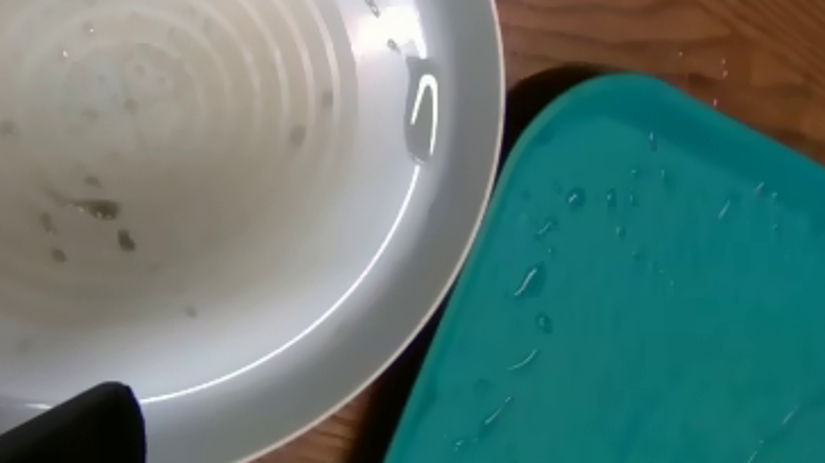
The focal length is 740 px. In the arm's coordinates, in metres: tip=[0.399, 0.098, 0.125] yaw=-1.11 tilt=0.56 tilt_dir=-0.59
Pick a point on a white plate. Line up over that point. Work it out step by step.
White plate: at (137, 46)
Where the gripper would land: (280, 209)
Offset right in the image ≈ -0.033 m
Offset up in the image ≈ 0.044 m
Image right, in the arm's axes = (cos(yaw), sin(yaw)) = (cos(-1.11), sin(-1.11)) = (0.445, -0.896)
Image up, in the arm's axes = (-sin(yaw), cos(yaw)) = (0.896, 0.445)
Move = offset right * image right + offset up * image up = -0.033 * (0.445, -0.896) + 0.044 * (0.896, 0.445) = (0.025, 0.049) m
Target = tip + move = (0.399, 0.098) + (0.025, 0.049) = (0.424, 0.147) m
Length of the move = sqrt(0.025^2 + 0.049^2) = 0.055 m
Lined up to begin with (within 0.02 m)? 0.055 >= 0.02, so no
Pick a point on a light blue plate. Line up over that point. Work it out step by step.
Light blue plate: at (706, 296)
Where the gripper would land: (280, 209)
Offset right in the image ≈ 0.170 m
Offset up in the image ≈ -0.058 m
Image right, in the arm's axes = (cos(yaw), sin(yaw)) = (cos(-1.11), sin(-1.11)) = (0.445, -0.896)
Image up, in the arm's axes = (-sin(yaw), cos(yaw)) = (0.896, 0.445)
Move = offset right * image right + offset up * image up = 0.170 * (0.445, -0.896) + (-0.058) * (0.896, 0.445) = (0.024, -0.178) m
Target = tip + move = (0.399, 0.098) + (0.024, -0.178) = (0.423, -0.080) m
Length of the move = sqrt(0.024^2 + (-0.178)^2) = 0.180 m
Lined up to begin with (within 0.02 m)? 0.180 >= 0.02, so no
